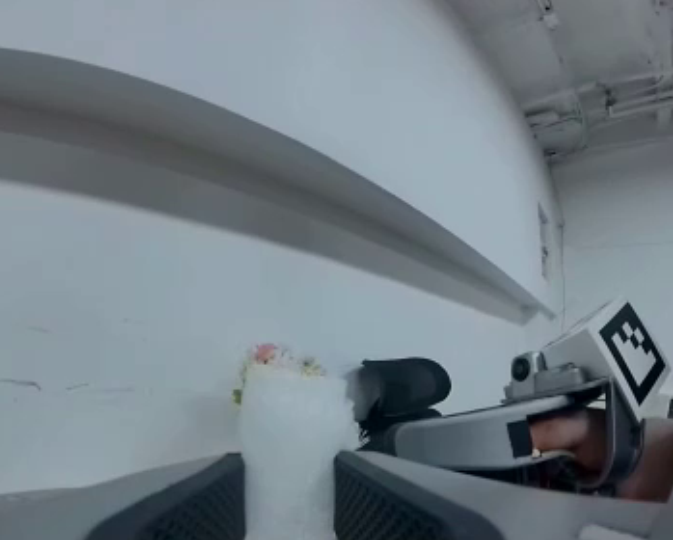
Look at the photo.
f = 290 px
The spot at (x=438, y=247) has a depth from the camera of 116 cm.
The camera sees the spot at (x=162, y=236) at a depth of 52 cm.
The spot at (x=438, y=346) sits 120 cm from the camera.
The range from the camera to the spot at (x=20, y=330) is 31 cm.
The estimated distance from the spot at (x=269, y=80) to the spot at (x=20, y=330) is 67 cm.
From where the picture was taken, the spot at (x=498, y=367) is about 175 cm away.
